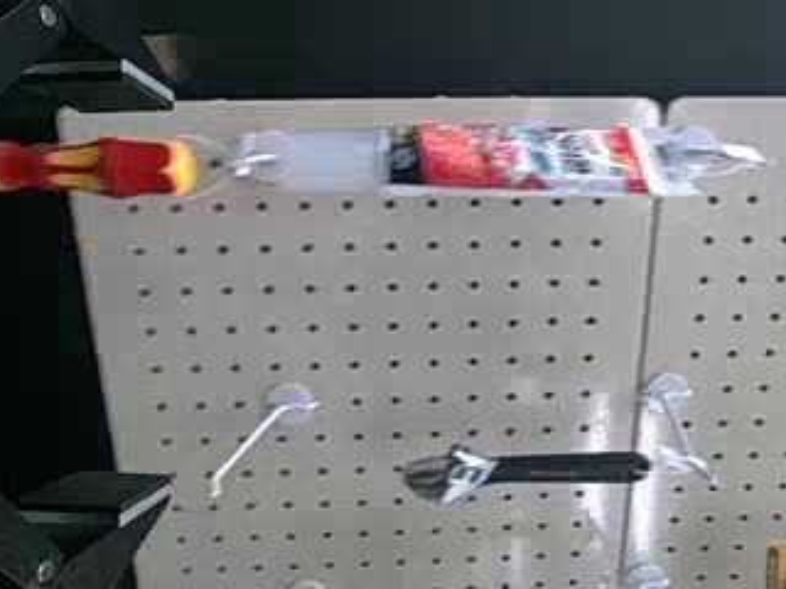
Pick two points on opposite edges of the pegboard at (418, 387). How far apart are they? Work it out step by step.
True size ≈ 39.5 cm
Edge pixels: (106, 387), (634, 387)
Apparent size = 634 - 106 = 528 px
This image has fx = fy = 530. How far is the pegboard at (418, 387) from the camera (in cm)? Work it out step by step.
Depth = focal length * true size / apparent size = 530 * 39.5 / 528 = 39.6 cm
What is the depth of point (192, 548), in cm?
42.4
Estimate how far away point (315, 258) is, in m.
0.372
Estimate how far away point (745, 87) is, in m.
0.390
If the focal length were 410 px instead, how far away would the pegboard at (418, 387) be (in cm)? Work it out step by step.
Depth = focal length * true size / apparent size = 410 * 39.5 / 528 = 30.7 cm
